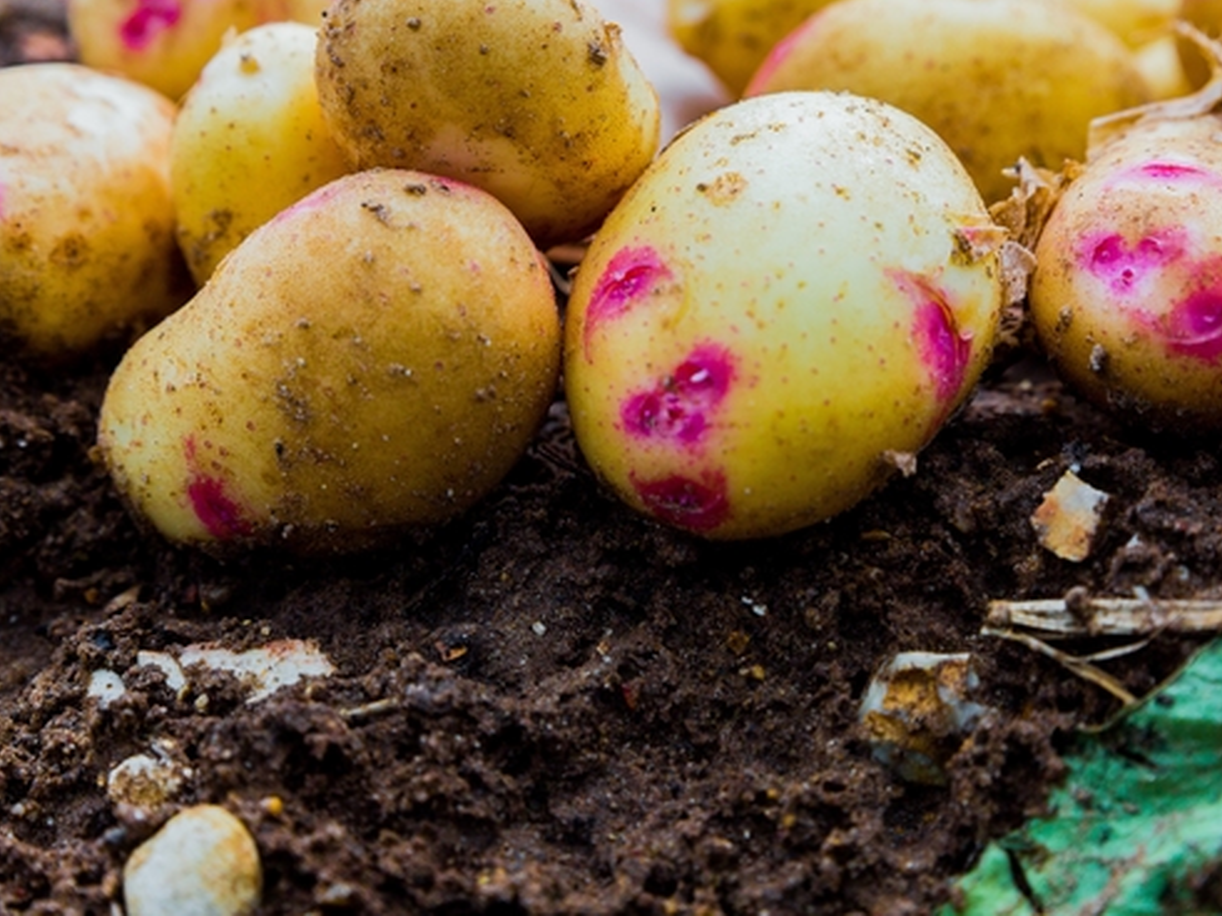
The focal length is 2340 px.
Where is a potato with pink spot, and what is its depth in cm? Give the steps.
Location: (339, 374)
Edge pixels: (125, 494), (543, 265)
Size in the image = sqrt((543 - 125)^2 + (494 - 265)^2) = 477 px
Real size: about 7.2 cm
Depth = focal length * real size / size in the image = 2340 * 7.2 / 477 = 35.3 cm
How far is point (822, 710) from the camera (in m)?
0.344
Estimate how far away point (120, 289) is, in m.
0.402
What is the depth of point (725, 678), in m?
0.348
